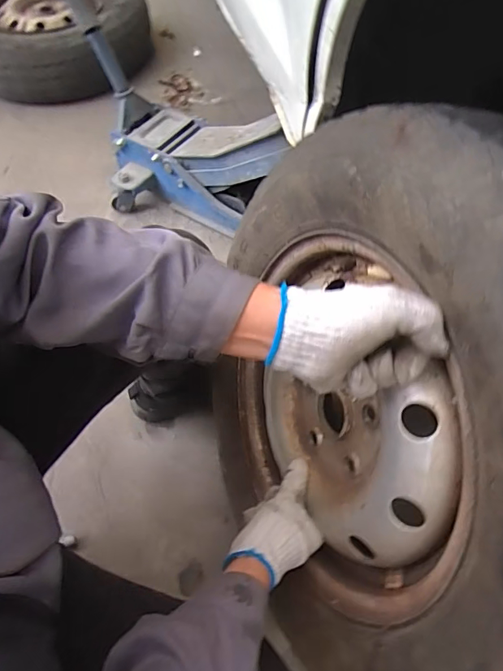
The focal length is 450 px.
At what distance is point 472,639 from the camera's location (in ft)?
0.987

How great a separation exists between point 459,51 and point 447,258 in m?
0.520

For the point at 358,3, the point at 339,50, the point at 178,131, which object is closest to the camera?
the point at 358,3

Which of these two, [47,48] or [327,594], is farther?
[47,48]

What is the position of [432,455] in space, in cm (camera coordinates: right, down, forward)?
(14.6, 9.6, 36.0)

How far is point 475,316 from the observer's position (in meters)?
0.282

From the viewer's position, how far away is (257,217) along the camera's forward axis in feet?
1.768

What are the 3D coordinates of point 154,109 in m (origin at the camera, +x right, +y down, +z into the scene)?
(-0.238, -0.556, 1.079)

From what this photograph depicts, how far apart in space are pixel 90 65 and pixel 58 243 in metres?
1.156

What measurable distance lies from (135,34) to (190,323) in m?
1.378

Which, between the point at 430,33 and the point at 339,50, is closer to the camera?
the point at 339,50

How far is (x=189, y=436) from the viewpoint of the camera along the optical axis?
2.681 feet

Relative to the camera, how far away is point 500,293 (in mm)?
267

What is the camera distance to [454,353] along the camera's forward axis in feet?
1.013

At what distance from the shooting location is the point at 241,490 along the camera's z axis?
62.6cm

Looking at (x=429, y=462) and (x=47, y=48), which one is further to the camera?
(x=47, y=48)

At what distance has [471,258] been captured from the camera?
11.16 inches

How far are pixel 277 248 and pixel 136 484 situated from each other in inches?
19.44

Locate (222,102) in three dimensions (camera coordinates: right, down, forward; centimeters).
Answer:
(-8.7, -71.6, 133.8)

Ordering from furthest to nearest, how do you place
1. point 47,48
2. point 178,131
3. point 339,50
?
point 47,48, point 178,131, point 339,50

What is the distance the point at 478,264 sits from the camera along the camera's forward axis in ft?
0.914

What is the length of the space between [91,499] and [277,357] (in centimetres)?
58.0

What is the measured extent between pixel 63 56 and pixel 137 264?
1.213 metres
